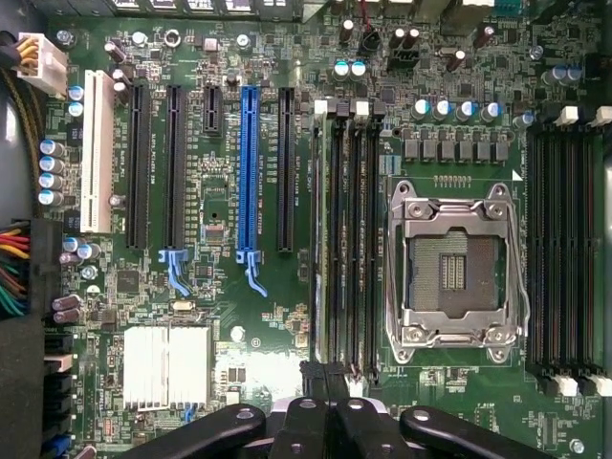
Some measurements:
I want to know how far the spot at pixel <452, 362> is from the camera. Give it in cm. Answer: 21.4 centimeters
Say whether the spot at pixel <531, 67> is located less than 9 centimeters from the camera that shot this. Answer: No
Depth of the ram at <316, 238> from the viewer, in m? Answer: 0.212 meters
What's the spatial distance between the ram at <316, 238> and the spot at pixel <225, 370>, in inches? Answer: 3.5 inches
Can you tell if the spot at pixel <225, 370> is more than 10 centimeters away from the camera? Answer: Yes
